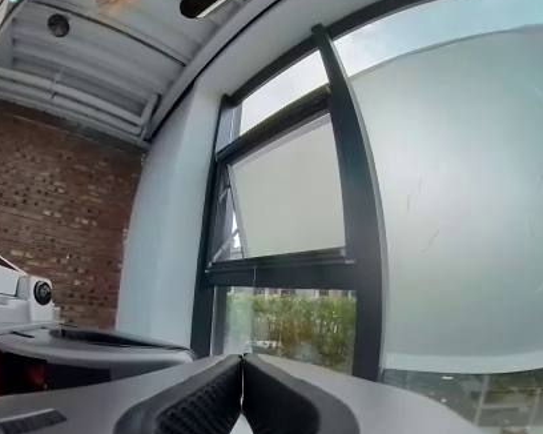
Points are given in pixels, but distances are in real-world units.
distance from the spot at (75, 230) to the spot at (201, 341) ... 1654 mm.
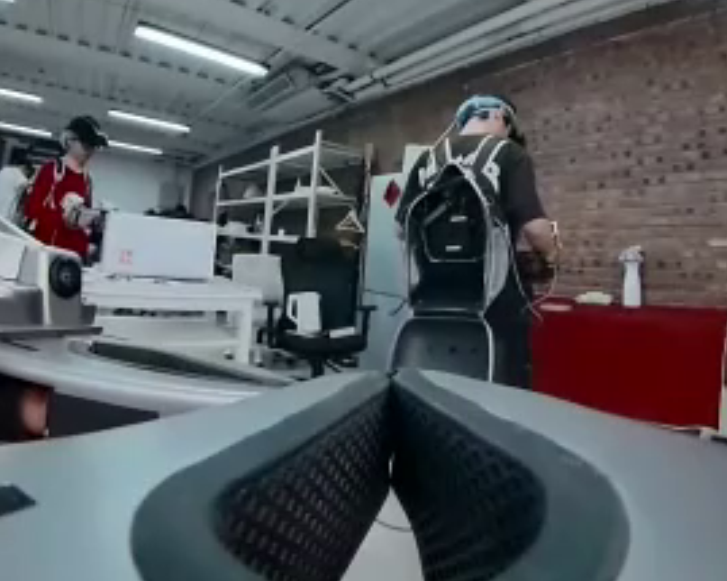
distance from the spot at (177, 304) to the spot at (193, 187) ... 4858 mm.
